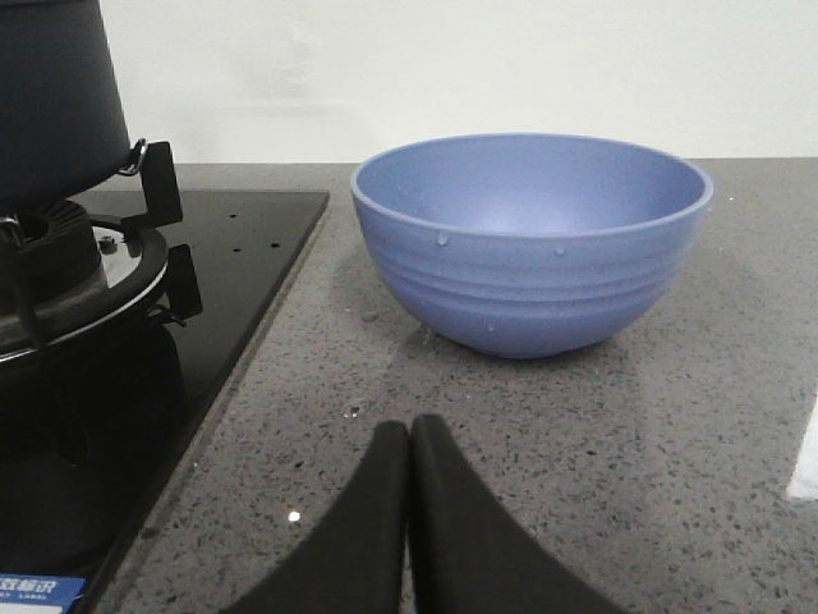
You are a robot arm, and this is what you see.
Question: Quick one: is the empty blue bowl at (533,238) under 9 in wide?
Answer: yes

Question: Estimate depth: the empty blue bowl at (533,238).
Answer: 19.7 cm

